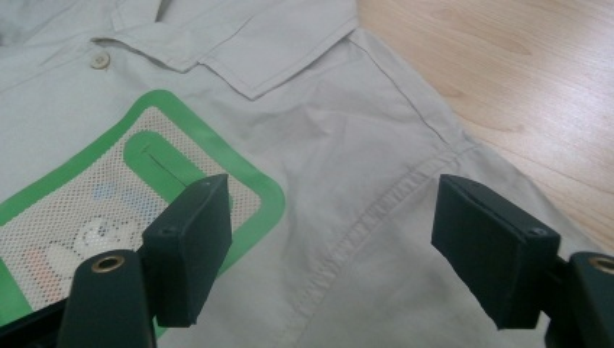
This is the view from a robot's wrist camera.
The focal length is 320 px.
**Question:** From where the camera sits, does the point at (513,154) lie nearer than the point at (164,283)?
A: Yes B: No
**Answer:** B

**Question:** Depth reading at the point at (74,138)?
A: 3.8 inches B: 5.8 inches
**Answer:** B

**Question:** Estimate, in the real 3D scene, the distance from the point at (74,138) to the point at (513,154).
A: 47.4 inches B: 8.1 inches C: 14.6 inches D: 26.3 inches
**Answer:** B

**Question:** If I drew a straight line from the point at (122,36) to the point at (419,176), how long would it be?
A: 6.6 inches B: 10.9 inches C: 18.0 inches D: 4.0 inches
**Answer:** A

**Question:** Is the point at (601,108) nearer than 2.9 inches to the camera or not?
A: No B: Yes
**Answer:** A

